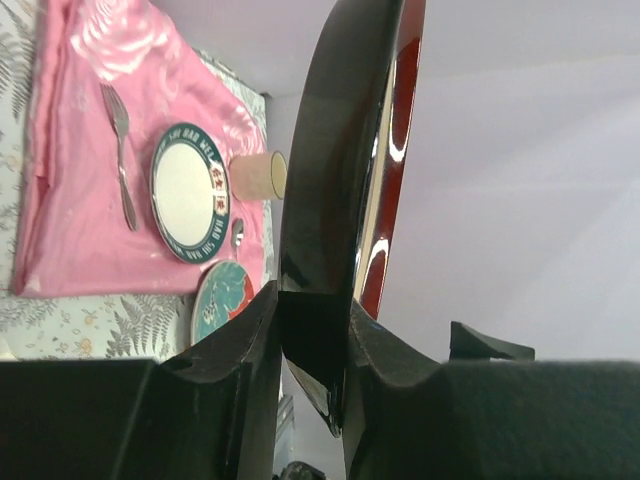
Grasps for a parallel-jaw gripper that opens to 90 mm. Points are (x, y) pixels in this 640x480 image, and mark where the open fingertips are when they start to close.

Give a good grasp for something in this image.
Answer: [[191, 157], [193, 116]]

